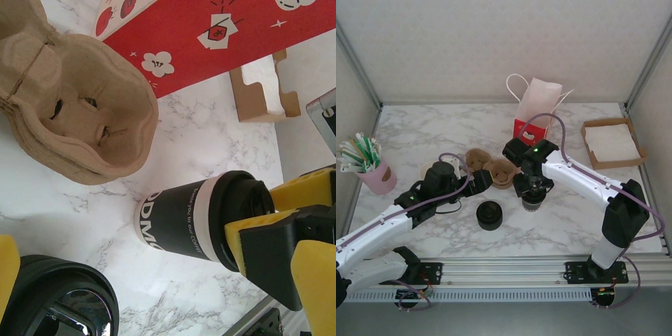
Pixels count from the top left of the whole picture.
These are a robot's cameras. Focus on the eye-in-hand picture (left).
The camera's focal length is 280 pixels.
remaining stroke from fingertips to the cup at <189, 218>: 119 mm
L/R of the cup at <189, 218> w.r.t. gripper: Right
